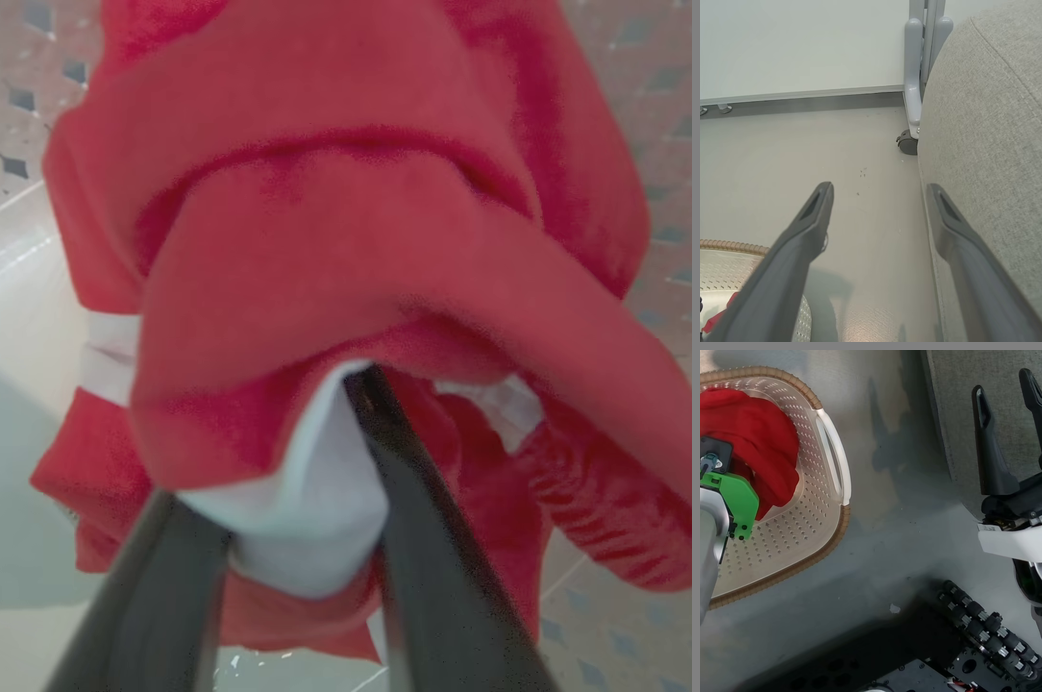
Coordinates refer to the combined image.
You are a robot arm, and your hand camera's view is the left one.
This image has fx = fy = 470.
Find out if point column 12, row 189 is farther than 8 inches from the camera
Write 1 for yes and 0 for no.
0
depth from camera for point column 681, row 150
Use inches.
4.5 inches
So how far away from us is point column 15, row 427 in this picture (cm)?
12.9 centimetres
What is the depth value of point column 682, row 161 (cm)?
11.5 centimetres
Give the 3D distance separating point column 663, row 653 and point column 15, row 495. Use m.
0.198 metres
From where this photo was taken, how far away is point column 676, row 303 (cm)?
14.0 centimetres
